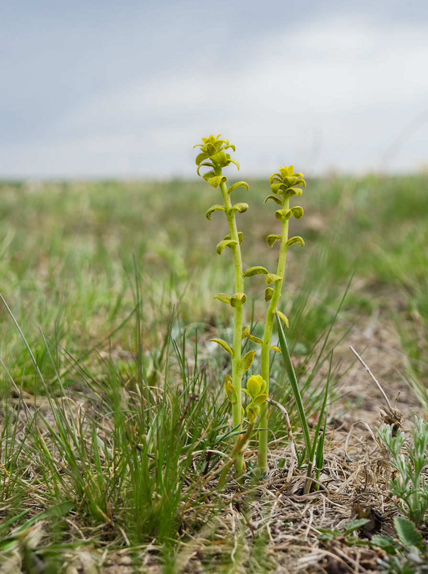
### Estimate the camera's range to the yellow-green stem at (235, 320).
0.327 m

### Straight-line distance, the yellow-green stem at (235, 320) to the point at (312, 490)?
0.103 m

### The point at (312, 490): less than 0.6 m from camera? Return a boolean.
true

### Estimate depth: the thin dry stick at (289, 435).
0.329 m

